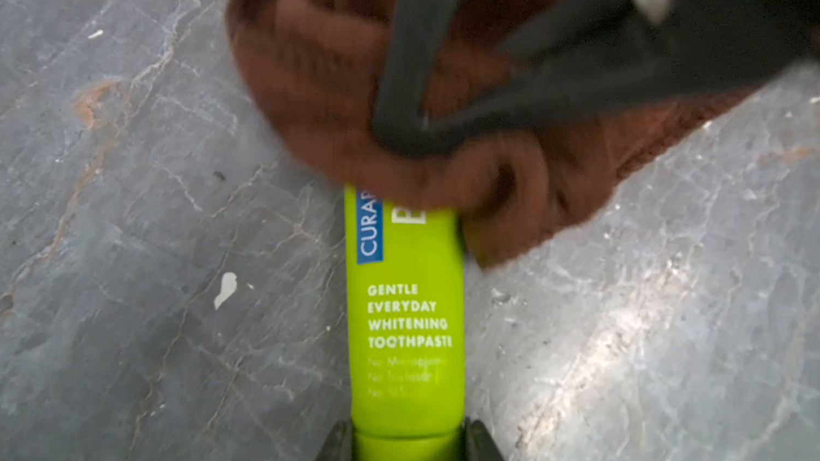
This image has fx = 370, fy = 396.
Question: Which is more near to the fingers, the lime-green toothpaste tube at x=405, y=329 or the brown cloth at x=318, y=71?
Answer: the lime-green toothpaste tube

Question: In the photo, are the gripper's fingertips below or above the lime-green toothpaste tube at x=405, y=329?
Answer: below

